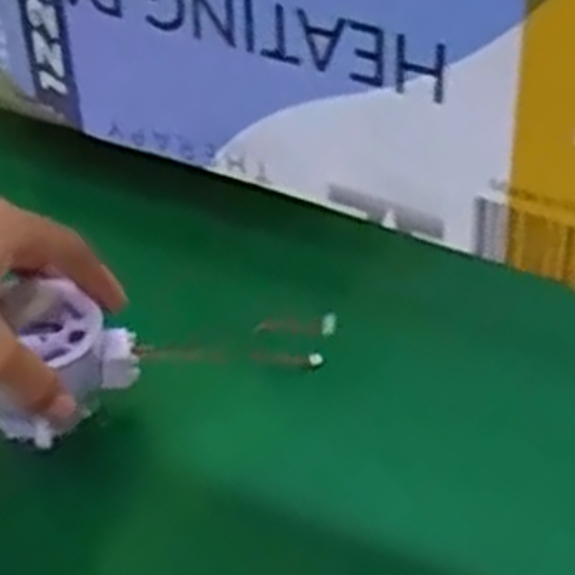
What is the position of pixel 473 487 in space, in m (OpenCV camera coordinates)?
(0.087, 0.093, 0.563)

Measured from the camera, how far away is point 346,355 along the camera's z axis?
577mm

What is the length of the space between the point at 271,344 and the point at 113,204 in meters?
0.159

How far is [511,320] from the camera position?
0.562 metres

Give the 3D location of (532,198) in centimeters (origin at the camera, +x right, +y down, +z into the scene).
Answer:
(4.5, -1.6, 22.3)

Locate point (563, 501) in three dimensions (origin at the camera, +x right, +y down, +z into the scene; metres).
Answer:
(0.125, 0.097, 0.548)

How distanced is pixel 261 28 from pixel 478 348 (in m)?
0.354

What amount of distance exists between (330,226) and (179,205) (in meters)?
0.096

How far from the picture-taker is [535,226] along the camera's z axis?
0.226 meters

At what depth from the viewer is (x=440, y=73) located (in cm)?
21.8

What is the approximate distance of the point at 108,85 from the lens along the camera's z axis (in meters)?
0.268

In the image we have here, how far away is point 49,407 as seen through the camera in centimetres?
49.1

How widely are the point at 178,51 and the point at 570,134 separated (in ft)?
0.279

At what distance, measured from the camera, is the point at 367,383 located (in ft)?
1.890

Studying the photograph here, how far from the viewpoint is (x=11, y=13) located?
284mm

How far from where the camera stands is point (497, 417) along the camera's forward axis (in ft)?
1.841

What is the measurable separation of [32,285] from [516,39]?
0.362m
